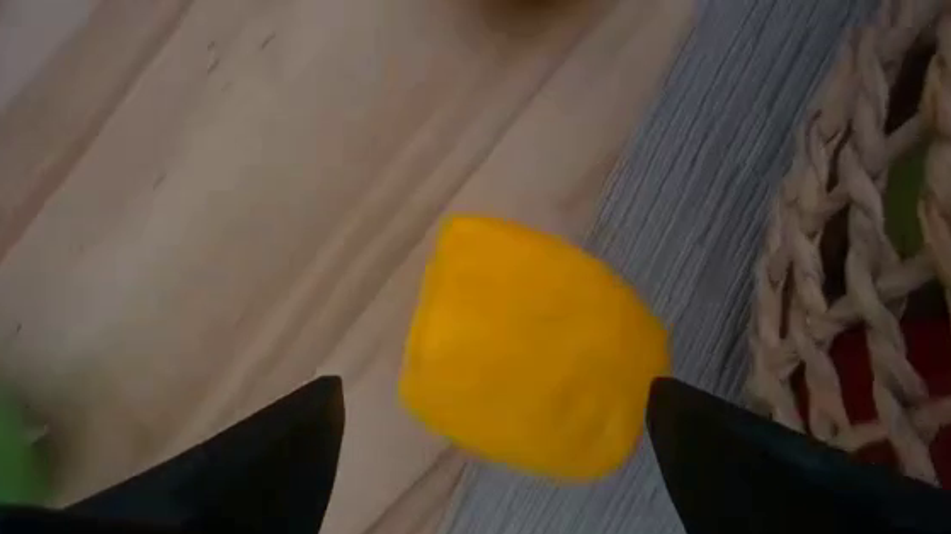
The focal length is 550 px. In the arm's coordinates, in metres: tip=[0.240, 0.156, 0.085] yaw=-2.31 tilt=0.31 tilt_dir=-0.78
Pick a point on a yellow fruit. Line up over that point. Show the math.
Yellow fruit: pixel (529, 347)
Spot straight below the gripper: (502, 396)
Error right in the image ≈ 0.006 m
Error up in the image ≈ 0.011 m
Image right, in the arm's axes = (cos(yaw), sin(yaw)) = (cos(-2.31), sin(-2.31)) = (-0.674, -0.739)
Image up, in the arm's axes = (-sin(yaw), cos(yaw)) = (0.739, -0.674)
Move = error right · image right + error up · image up = 0.006 · (-0.674, -0.739) + 0.011 · (0.739, -0.674) = (0.004, -0.012) m
Target = tip + move = (0.240, 0.156) + (0.004, -0.012) = (0.244, 0.144) m
Length of the move = √(0.004² + (-0.012)²) = 0.013 m
Lined up to begin with (within 0.02 m)? 0.013 < 0.02, so yes
